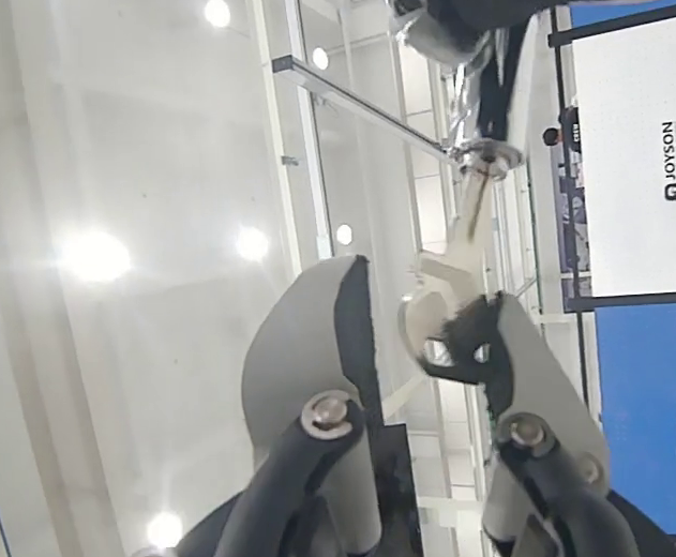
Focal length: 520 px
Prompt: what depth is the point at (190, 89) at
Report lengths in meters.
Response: Estimated at 4.466 meters.

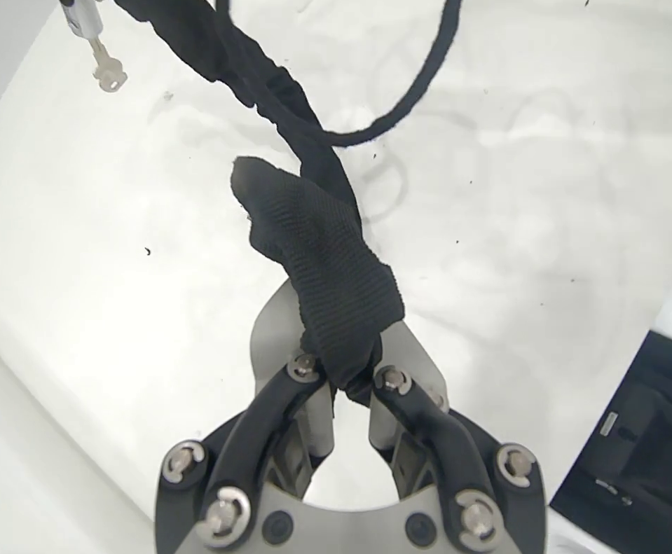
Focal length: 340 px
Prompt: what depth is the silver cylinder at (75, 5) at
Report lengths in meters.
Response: Estimated at 0.174 meters.

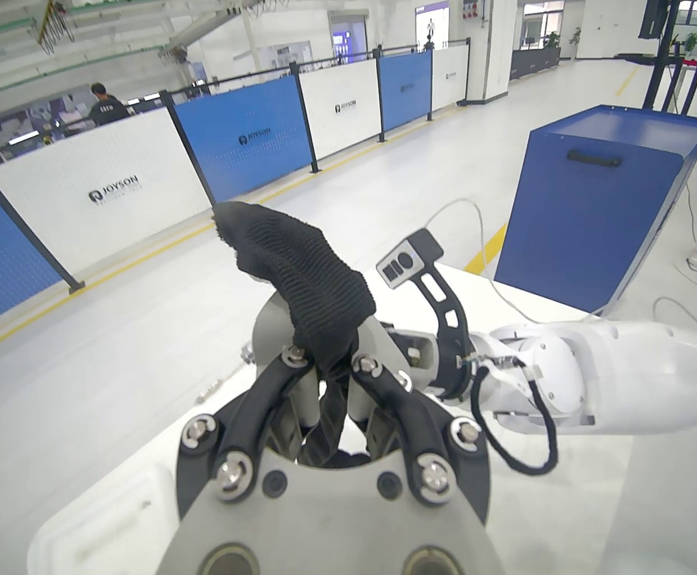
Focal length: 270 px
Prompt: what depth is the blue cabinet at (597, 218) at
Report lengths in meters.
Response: Estimated at 0.822 meters.

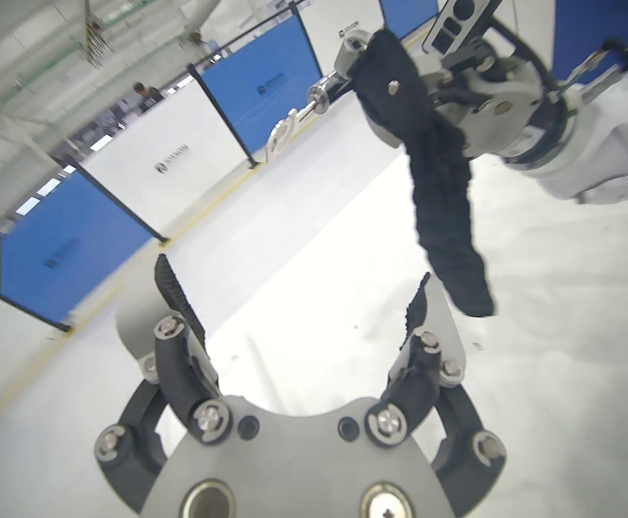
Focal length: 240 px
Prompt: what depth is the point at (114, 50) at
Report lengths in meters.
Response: Estimated at 4.277 meters.

